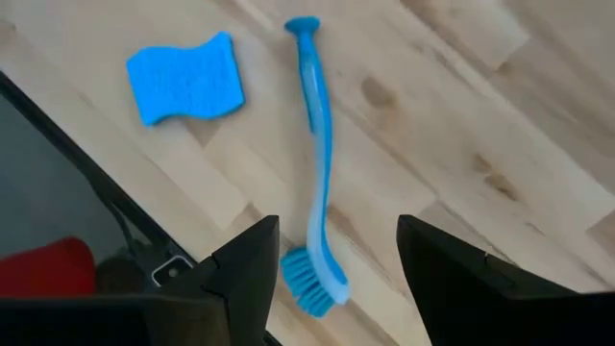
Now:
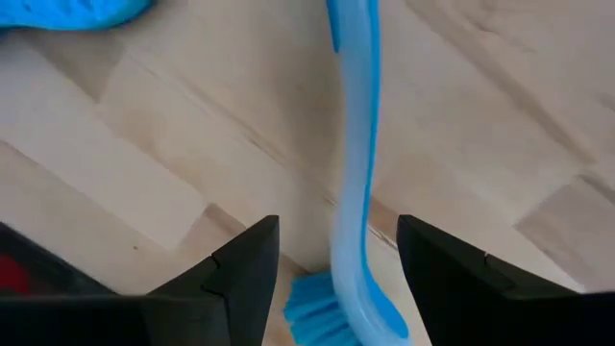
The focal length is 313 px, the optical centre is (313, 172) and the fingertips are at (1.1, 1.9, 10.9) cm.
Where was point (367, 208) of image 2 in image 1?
[325, 210]
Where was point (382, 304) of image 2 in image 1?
[332, 263]
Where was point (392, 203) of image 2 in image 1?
[341, 208]
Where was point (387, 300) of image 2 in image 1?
[336, 264]
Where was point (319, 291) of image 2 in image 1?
[302, 262]
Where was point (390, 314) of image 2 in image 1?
[338, 272]
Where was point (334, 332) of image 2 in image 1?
[312, 287]
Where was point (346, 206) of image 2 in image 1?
[316, 206]
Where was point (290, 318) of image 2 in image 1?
[287, 279]
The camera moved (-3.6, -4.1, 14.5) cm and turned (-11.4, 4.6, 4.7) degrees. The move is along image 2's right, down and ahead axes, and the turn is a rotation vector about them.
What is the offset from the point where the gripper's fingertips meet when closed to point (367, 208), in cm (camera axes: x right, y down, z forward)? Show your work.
Same point in image 1: (325, 210)
Lens distortion: small
Without the rotation = (325, 210) rotated by (11.4, -4.6, -4.7) degrees = (300, 147)
Disparity in x = 300 − 367 = -67 px
Pixels from centre = 300 − 313 = -13 px
Depth = (focal length × move right − pixels from centre × move ahead) / disparity = (313 × (-3.6) − (-13) × 14.5) / (-67) = (-1126.8 − (-188.5)) / (-67) = -938.3 / (-67) = 14.0 cm
Right of the camera = (x − centre x) × depth / focal length = (367 − 313) × 14.0 / 313 = 2.4 cm
Down from the camera = (y − centre y) × depth / focal length = (208 − 172) × 14.0 / 313 = 1.6 cm
From the fingertips = (right, down, depth) − fingertips = (2.4, 1.6, 14.0) − (1.1, 1.9, 10.9) = (1.3, -0.3, 3.1) cm
Between the fingers? no
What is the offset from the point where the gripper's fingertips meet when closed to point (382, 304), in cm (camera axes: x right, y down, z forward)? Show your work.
Same point in image 1: (332, 263)
Lens distortion: small
Without the rotation = (332, 263) rotated by (11.4, -4.6, -4.7) degrees = (311, 197)
Disparity in y = 197 − 304 = -107 px
Pixels from centre = 197 − 172 = 25 px
Depth = (focal length × move down − pixels from centre × move ahead) / disparity = (313 × (-4.1) − 25 × 14.5) / (-107) = (-1283.3 − 362.5) / (-107) = -1645.8 / (-107) = 15.4 cm
Right of the camera = (x − centre x) × depth / focal length = (382 − 313) × 15.4 / 313 = 3.4 cm
Down from the camera = (y − centre y) × depth / focal length = (304 − 172) × 15.4 / 313 = 6.5 cm
From the fingertips = (right, down, depth) − fingertips = (3.4, 6.5, 15.4) − (1.1, 1.9, 10.9) = (2.3, 4.6, 4.5) cm
Between the fingers? no
